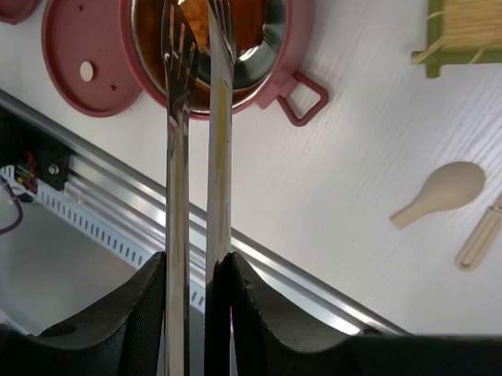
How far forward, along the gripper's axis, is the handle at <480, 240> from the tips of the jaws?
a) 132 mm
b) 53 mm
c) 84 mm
c
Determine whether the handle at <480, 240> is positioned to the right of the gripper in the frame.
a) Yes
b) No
a
